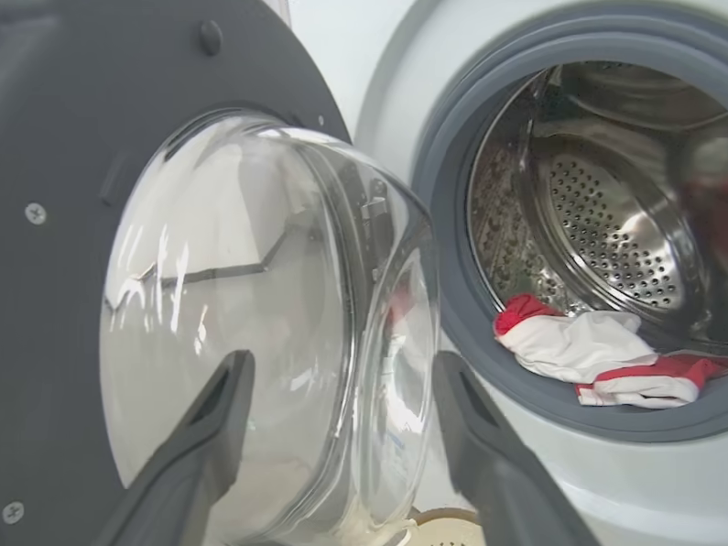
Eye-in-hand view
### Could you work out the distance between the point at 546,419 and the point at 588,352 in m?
0.071 m.

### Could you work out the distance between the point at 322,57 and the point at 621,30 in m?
0.250 m.

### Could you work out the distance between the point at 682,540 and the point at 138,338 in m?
0.398 m.

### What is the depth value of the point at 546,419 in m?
0.413 m.

